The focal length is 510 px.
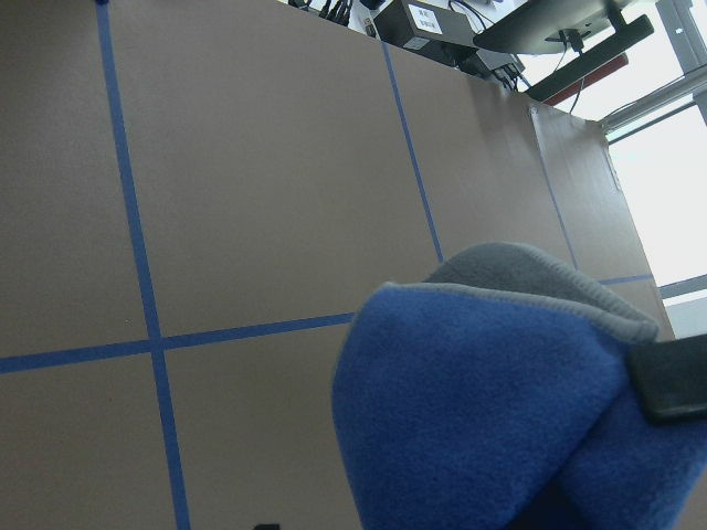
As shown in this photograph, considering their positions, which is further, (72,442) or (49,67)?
(49,67)

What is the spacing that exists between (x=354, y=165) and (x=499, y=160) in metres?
0.364

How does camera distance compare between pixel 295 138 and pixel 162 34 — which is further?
pixel 295 138

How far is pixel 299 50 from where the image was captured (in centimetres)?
62.8

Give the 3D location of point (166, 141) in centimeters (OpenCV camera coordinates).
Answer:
(-17.1, -11.5, 46.7)

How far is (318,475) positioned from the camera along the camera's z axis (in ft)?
1.535

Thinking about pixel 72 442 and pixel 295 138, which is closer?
pixel 72 442

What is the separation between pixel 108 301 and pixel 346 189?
30.4 cm

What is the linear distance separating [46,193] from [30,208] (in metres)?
0.017

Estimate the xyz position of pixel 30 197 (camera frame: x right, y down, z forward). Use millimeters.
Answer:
(-239, -52, 378)

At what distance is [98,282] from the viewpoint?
39.2 centimetres

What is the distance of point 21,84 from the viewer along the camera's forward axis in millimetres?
398

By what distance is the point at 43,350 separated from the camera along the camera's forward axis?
1.164ft

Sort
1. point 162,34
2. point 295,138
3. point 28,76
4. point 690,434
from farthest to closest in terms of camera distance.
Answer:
point 295,138, point 162,34, point 28,76, point 690,434

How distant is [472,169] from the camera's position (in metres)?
0.816

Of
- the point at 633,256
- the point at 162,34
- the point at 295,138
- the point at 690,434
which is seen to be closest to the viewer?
the point at 690,434

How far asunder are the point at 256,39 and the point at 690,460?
58.2 centimetres

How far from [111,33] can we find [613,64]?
1.074 m

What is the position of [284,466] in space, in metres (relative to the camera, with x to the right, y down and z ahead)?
(-0.061, 0.173, 0.448)

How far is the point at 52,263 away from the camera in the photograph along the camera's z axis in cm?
37.5

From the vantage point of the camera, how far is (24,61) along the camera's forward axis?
1.330 feet

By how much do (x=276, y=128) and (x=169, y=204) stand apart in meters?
0.168

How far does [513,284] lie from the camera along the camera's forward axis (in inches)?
7.91
